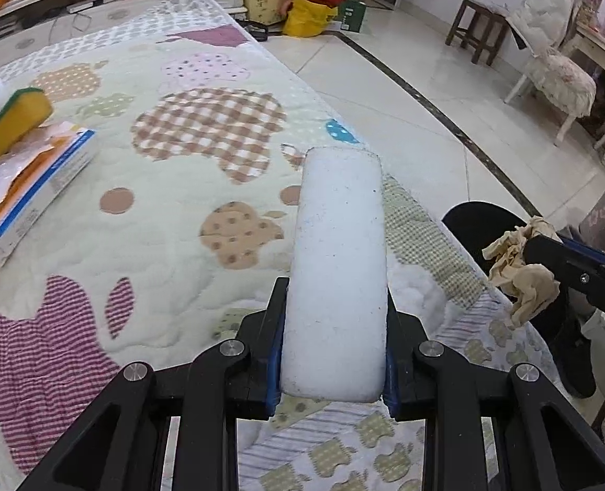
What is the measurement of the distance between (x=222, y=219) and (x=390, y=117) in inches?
47.22

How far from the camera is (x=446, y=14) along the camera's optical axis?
2191 mm

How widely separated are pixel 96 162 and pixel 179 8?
0.416m

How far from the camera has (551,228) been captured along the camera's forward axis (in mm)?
153

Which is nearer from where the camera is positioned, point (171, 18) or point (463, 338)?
point (463, 338)

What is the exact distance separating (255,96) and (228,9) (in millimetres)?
1617

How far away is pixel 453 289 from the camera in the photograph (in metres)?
0.192

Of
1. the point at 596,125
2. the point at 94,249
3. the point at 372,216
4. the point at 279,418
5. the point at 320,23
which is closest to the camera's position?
the point at 372,216

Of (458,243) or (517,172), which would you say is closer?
(458,243)

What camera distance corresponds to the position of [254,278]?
0.179 m

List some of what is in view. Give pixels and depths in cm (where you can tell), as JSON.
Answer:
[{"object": "flat box", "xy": [47, 190]}, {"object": "white foam block", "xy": [339, 267], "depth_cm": 9.2}, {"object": "quilted apple-print blanket", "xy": [168, 193], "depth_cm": 20.3}]

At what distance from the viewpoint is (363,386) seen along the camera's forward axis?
77mm

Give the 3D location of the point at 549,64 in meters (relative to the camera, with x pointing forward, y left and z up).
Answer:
(1.214, -1.404, 1.006)

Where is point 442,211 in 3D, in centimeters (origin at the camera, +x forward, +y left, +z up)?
(94.8, -44.1, 10.2)

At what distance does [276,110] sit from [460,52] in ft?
8.787

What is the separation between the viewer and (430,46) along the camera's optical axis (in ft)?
6.476

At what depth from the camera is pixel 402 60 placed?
5.382 ft

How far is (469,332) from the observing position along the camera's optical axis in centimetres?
17.6
